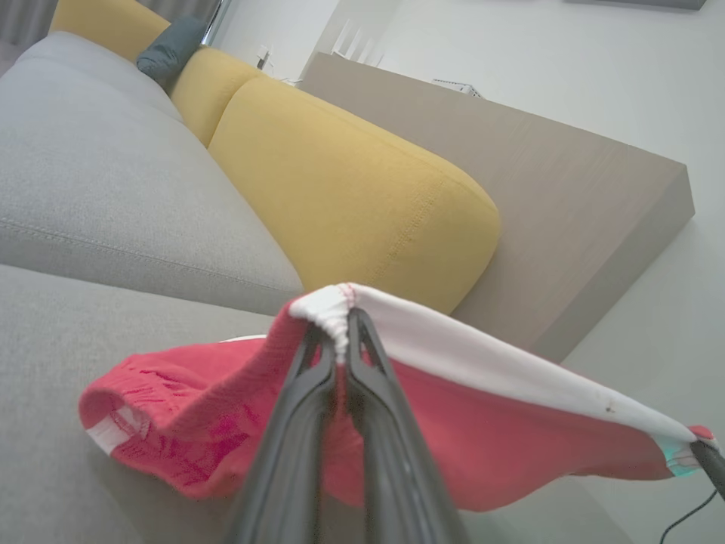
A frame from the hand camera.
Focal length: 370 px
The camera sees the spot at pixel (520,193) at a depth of 86.9 cm.
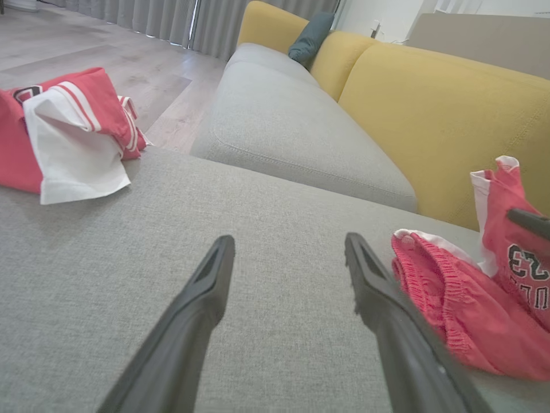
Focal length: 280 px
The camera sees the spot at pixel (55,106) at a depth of 22.3 cm.
